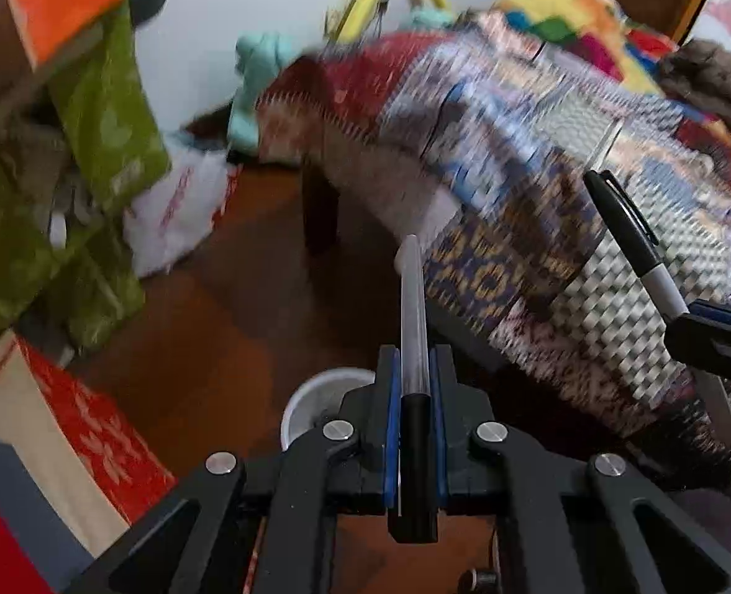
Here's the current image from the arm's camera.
Camera-to-point (192,158) range? A rough figure will do.
72 cm
From this vantage point, how far off is point (631,4)? A rough figure will do.
161 cm
Please tell me the depth of point (148,285) as seen from the camera. A rough figure will do.
77 cm
I'd like the distance from the camera to point (412,448). A rough figure will do.
9 cm
Give me the depth of point (414,404). A rough figure will do.
10 cm
